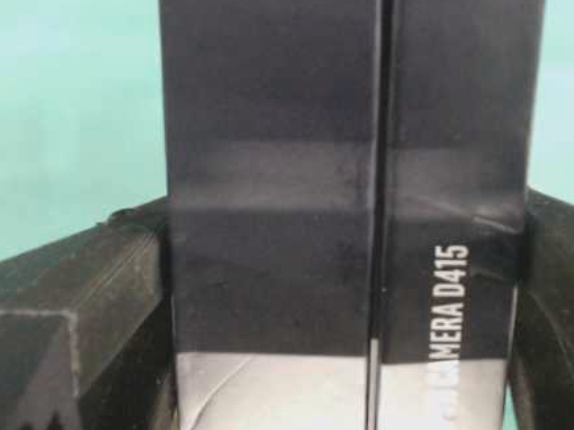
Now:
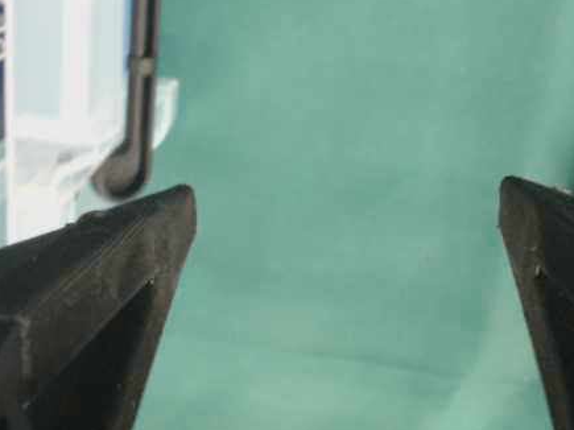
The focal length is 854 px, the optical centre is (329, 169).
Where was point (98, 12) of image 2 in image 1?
out of view
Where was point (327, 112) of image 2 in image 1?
out of view
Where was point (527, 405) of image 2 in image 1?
out of view
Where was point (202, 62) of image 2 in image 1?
out of view
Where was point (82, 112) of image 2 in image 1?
out of view
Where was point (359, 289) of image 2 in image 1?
out of view
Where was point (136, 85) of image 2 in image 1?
out of view
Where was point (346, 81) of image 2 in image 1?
out of view
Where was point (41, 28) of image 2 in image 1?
out of view
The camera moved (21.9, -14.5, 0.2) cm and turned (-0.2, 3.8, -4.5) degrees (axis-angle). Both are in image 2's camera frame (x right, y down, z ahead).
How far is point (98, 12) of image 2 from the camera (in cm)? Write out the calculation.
Same point in image 1: out of view, so can't triangulate
Depth by eye ≈ 22.4 cm
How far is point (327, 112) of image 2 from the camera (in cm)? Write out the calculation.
Same point in image 1: out of view, so can't triangulate
Depth by eye ≈ 39.5 cm
